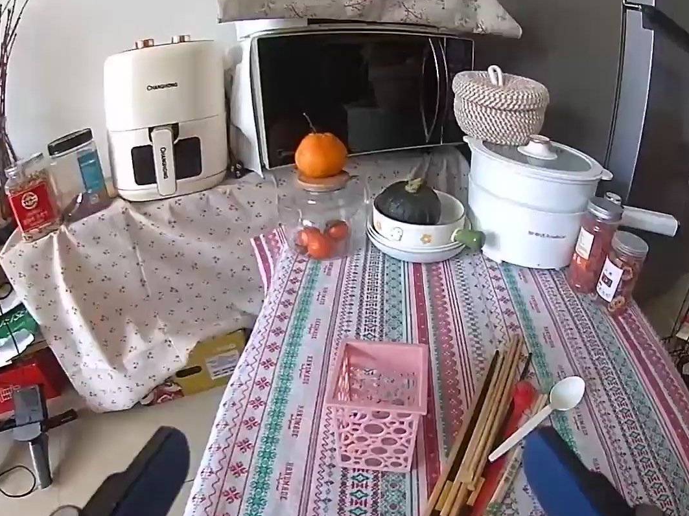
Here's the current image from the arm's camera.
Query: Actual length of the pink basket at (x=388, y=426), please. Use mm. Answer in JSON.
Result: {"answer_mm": 116}
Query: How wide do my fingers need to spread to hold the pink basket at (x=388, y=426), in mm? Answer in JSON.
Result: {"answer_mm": 74}
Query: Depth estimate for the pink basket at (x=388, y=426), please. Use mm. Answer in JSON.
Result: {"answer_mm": 308}
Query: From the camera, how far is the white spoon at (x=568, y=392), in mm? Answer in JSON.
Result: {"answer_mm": 404}
